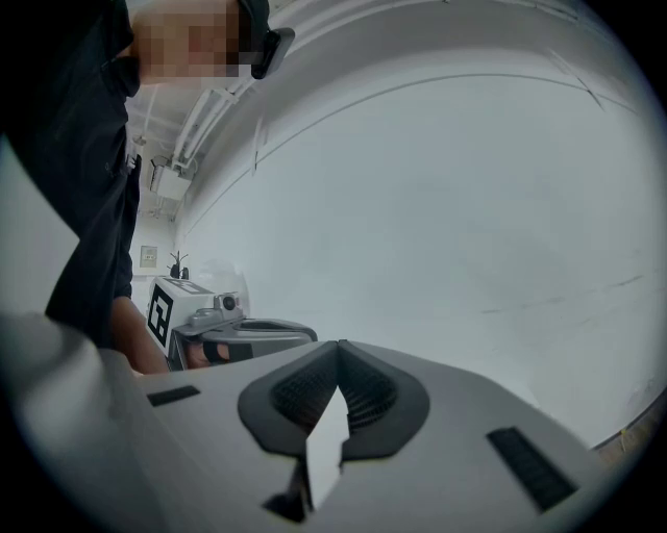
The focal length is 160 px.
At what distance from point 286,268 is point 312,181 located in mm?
472

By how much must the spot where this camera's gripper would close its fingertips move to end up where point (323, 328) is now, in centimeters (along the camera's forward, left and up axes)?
(57.0, 4.1, -23.5)

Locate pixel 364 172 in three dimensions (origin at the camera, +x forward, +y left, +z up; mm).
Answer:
(623, -130, 402)

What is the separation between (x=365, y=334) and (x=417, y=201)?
0.546 m

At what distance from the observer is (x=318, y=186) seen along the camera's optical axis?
733 millimetres

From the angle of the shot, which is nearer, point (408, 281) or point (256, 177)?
point (408, 281)

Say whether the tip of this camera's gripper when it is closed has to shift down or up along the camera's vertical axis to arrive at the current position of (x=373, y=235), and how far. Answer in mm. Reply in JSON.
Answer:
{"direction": "up", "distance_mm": 164}

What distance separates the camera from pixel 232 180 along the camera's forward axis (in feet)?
4.048

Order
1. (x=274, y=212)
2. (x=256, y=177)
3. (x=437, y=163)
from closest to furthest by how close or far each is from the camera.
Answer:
(x=437, y=163) → (x=274, y=212) → (x=256, y=177)

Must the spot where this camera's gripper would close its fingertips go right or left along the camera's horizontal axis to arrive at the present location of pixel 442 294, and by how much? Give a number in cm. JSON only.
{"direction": "right", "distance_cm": 37.2}

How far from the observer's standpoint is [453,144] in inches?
17.64

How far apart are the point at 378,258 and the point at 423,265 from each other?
163 mm

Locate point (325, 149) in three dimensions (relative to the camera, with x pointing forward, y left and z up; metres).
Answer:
(0.725, 0.046, 0.610)

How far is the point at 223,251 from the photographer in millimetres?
1225

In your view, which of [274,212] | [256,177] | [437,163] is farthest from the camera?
[256,177]

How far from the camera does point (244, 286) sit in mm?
1000

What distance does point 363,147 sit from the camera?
2.058 feet

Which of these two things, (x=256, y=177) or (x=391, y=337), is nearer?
(x=391, y=337)

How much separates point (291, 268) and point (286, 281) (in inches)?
3.19

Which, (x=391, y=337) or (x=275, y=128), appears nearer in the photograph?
(x=391, y=337)

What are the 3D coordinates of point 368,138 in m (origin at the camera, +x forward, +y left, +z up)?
(0.617, -0.160, 0.591)

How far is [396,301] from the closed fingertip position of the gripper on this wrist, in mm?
497

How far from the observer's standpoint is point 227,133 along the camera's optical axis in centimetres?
153.2

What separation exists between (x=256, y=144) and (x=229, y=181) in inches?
18.80

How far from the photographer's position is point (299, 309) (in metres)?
0.751

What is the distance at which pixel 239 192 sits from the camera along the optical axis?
1.145 meters

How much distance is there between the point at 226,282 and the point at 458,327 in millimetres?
1209
